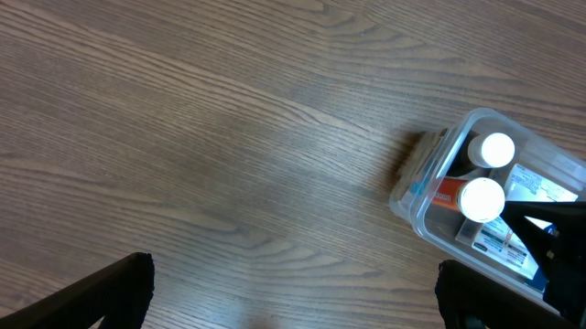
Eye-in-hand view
- What forward distance along the tool axis separates the fingertips from the white cap near (481, 196) in m?
= 0.119
- What forward distance along the tool axis separates the fingertips from the container near (436, 222) in m?
= 0.227
- hmm, the white cap near (481, 196)... left of my hand or right?
= right
